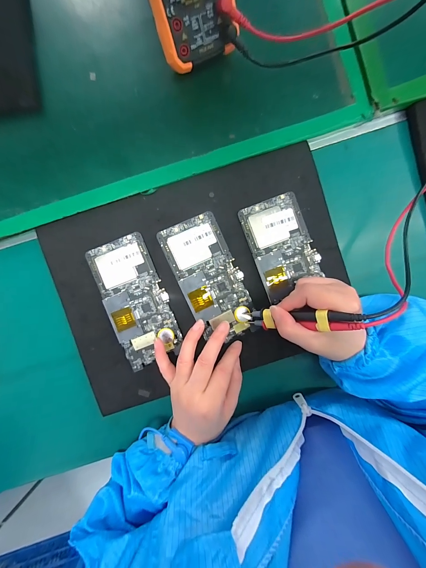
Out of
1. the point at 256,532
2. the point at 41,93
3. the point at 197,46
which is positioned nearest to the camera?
the point at 256,532

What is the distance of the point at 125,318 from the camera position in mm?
296

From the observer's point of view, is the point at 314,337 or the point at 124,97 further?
the point at 124,97

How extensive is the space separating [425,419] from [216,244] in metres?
0.30

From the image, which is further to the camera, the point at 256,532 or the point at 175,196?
the point at 175,196

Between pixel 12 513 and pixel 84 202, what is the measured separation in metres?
1.10

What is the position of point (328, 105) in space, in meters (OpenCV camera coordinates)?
(0.138, -0.213, 0.291)

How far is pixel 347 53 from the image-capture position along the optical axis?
0.29m

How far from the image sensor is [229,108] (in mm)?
291

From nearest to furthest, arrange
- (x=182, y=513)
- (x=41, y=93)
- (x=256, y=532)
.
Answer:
(x=256, y=532)
(x=182, y=513)
(x=41, y=93)

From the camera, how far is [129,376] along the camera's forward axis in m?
0.31

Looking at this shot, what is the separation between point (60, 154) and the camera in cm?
28.6

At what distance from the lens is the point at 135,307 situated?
29.7 centimetres

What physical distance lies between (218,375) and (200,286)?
0.10 metres

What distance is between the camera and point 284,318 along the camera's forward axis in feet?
0.79

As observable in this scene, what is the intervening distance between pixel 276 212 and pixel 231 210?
54 millimetres

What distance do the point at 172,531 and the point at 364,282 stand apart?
35.5 centimetres

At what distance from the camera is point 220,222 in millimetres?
298

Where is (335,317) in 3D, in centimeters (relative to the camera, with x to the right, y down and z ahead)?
(11.0, 3.0, 22.1)

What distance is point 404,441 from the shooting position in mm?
233

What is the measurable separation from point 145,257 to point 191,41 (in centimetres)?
23.0

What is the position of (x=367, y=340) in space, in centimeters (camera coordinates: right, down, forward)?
(15.7, 5.7, 24.9)

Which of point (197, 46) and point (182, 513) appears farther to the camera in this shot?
point (197, 46)
